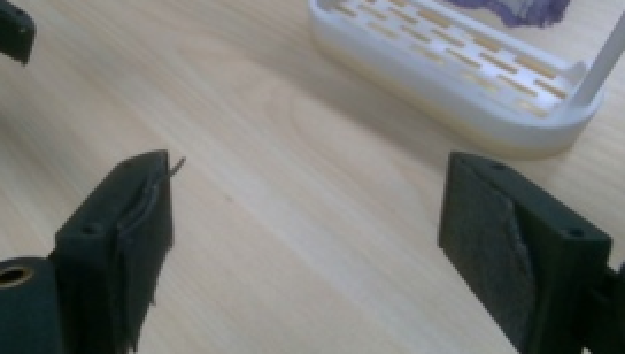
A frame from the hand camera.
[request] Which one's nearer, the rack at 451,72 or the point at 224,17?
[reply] the rack at 451,72
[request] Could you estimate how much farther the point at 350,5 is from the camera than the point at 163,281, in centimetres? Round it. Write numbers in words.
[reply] eight centimetres
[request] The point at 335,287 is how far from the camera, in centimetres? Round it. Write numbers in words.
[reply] twenty centimetres
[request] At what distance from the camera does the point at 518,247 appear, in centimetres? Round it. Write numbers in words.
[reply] eight centimetres
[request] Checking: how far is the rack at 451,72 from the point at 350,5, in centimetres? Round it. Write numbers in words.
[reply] eight centimetres
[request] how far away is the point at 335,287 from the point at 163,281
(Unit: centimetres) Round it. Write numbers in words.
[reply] eight centimetres
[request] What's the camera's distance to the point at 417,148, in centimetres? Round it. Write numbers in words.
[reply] twenty-four centimetres
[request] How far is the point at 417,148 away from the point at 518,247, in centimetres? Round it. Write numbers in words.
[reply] sixteen centimetres
